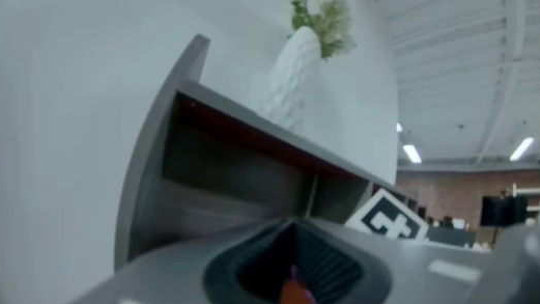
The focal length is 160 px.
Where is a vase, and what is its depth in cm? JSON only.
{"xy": [292, 77], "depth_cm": 18.4}
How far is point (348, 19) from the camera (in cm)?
24.5
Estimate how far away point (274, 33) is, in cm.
31.7
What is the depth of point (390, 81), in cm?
82.1
